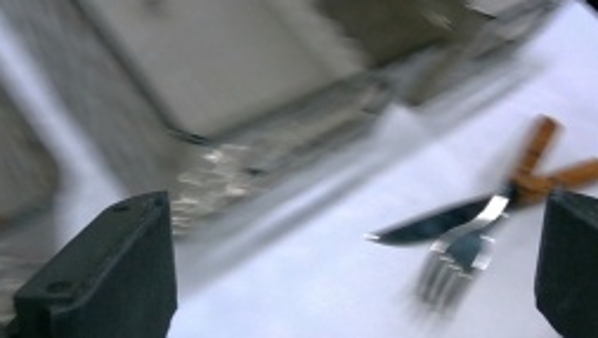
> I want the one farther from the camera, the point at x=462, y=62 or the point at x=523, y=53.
point at x=523, y=53
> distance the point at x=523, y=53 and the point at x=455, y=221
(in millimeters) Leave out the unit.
202
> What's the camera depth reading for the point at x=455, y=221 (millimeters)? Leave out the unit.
283
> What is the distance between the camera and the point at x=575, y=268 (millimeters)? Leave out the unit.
83
